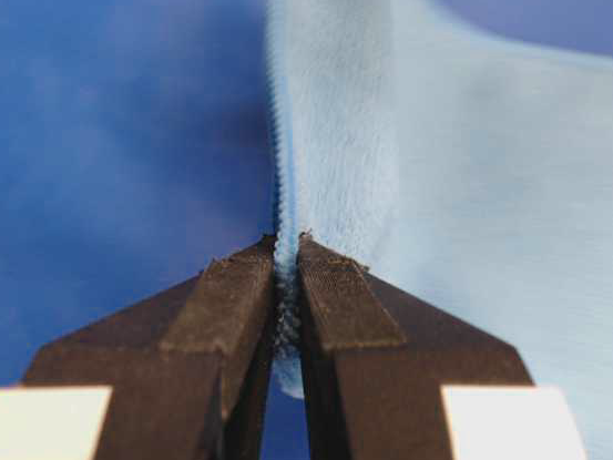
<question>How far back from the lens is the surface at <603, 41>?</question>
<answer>around 25.2 cm</answer>
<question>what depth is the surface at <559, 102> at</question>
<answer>around 24.6 cm</answer>
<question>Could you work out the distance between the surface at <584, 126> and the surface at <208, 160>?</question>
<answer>around 13.1 cm</answer>
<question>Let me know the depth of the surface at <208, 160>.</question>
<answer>around 25.7 cm</answer>
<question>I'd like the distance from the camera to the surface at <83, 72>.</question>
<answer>around 27.8 cm</answer>
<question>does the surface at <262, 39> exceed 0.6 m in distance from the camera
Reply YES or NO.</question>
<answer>NO</answer>
